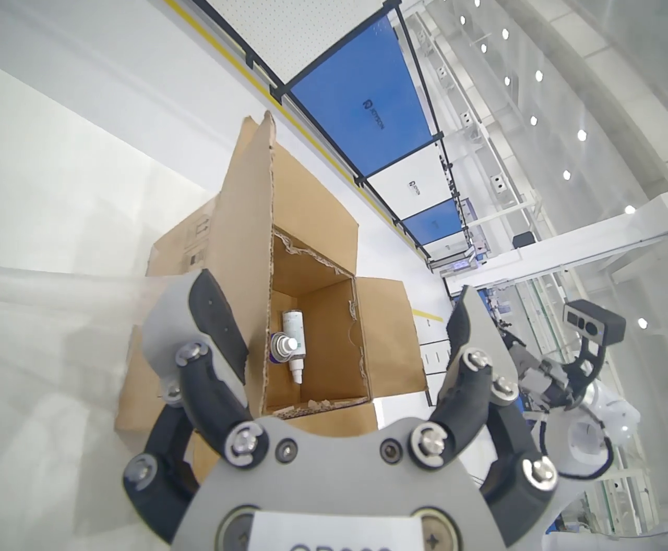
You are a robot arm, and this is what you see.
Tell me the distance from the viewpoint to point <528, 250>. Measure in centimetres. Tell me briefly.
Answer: The distance between the lens and point <528, 250> is 477.0 centimetres.
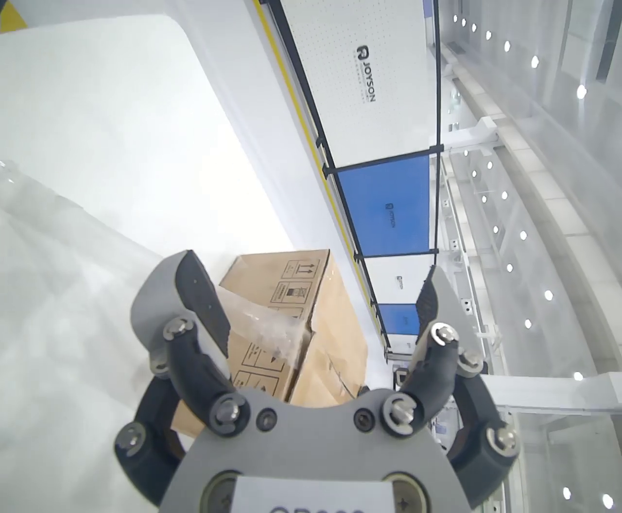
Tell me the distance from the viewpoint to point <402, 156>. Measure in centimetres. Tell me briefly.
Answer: The distance between the lens and point <402, 156> is 208.9 centimetres.
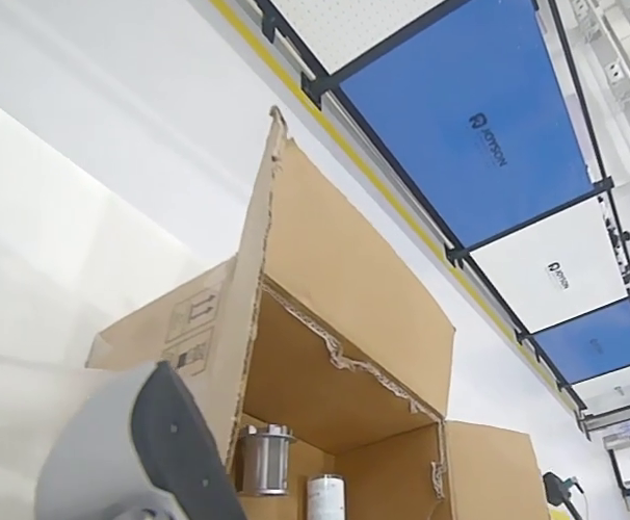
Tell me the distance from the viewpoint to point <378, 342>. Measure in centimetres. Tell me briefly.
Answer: The distance between the lens and point <378, 342> is 46.4 centimetres.
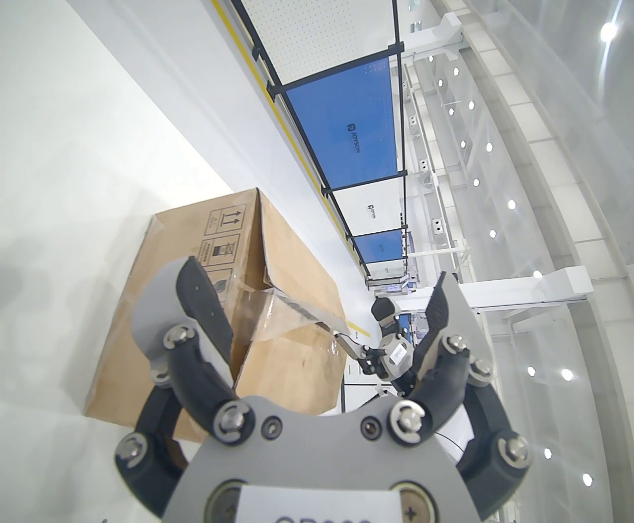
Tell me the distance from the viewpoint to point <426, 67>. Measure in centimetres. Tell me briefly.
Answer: The distance between the lens and point <426, 67> is 605.9 centimetres.
